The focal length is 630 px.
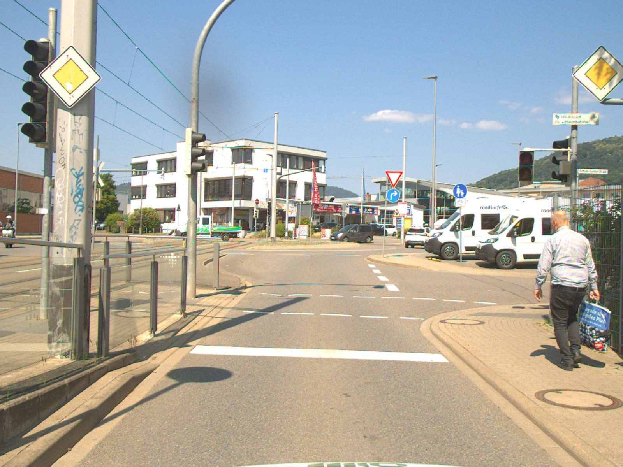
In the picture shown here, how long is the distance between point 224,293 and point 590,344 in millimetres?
8494

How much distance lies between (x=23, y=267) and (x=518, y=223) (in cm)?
1782

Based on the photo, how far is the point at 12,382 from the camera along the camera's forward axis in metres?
4.78

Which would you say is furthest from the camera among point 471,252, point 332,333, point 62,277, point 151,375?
point 471,252

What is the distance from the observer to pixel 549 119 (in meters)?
11.5

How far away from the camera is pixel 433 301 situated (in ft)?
45.6

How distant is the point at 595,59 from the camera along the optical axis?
21.5 feet

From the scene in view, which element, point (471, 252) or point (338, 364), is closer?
point (338, 364)

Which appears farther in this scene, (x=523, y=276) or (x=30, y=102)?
(x=523, y=276)

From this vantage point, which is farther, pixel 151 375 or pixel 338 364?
pixel 338 364

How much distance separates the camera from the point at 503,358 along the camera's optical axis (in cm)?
733

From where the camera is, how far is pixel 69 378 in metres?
5.29

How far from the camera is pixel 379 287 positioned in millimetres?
16300

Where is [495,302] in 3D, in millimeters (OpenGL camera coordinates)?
(4193, -1497, -14276)

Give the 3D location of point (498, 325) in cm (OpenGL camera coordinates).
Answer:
(299, -140, -1000)

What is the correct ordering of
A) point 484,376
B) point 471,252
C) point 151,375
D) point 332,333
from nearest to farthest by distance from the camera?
point 151,375
point 484,376
point 332,333
point 471,252

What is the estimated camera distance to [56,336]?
7813 mm

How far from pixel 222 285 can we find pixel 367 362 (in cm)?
837

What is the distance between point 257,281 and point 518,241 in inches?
489

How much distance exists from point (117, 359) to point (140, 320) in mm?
3558

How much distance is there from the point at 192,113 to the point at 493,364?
25.8 feet

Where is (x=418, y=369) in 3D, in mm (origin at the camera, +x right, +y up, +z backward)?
(1208, -1461, -7095)

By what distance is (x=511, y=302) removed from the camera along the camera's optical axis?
14624 millimetres
